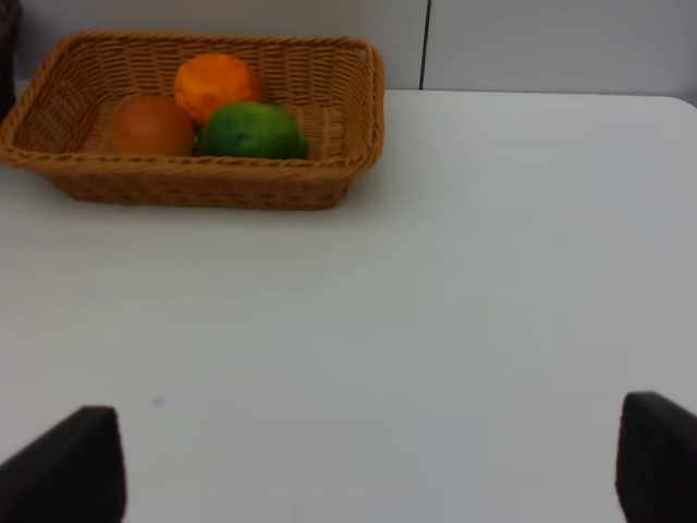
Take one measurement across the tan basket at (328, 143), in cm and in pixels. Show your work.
Physical span: about 29.3 cm
Opposite edges: (9, 113), (384, 126)
Span in pixels = sqrt((384 - 9)^2 + (126 - 113)^2) = 375 px
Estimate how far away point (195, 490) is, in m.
0.393
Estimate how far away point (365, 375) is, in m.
0.447
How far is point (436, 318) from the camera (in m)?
0.481
